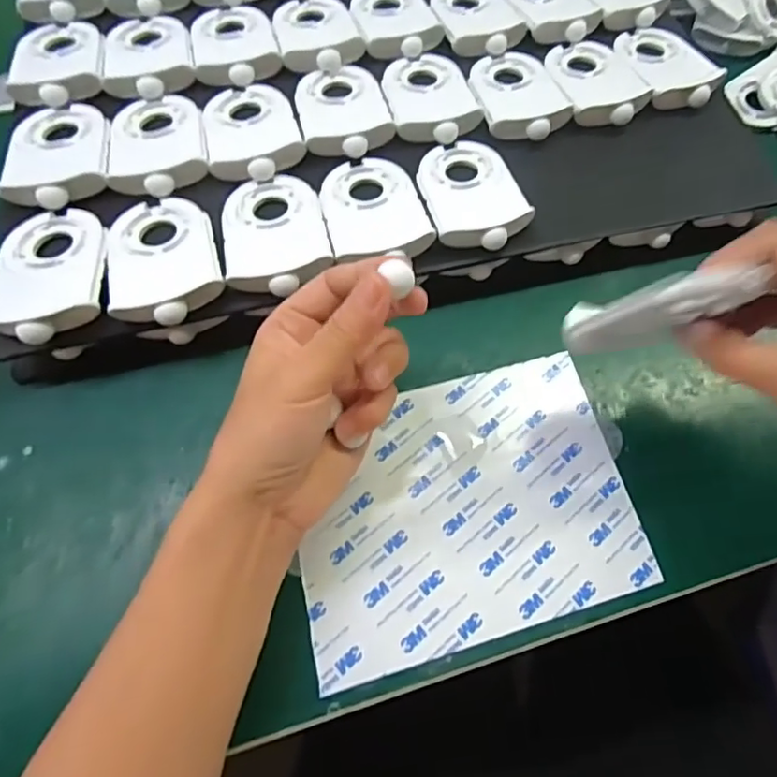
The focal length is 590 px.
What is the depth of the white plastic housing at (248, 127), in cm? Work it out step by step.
Opposite edges: (204, 133), (301, 133)
True size ≈ 6.2 cm
Size in the image = 301 - 204 = 97 px
Depth = focal length · true size / size in the image = 590 · 6.2 / 97 = 37.7 cm
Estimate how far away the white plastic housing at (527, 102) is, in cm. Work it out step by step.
Opposite edges: (487, 57), (545, 138)
True size ≈ 6.9 cm
Size in the image = √((545 - 487)² + (138 - 57)²) = 100 px
Depth = focal length · true size / size in the image = 590 · 6.9 / 100 = 40.7 cm
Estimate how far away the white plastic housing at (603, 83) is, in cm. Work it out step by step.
Opposite edges: (578, 43), (623, 125)
True size ≈ 6.6 cm
Size in the image = √((623 - 578)² + (125 - 43)²) = 94 px
Depth = focal length · true size / size in the image = 590 · 6.6 / 94 = 41.4 cm
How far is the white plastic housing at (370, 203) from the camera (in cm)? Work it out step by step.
Opposite edges: (322, 211), (426, 211)
True size ≈ 6.3 cm
Size in the image = 426 - 322 = 104 px
Depth = focal length · true size / size in the image = 590 · 6.3 / 104 = 35.7 cm
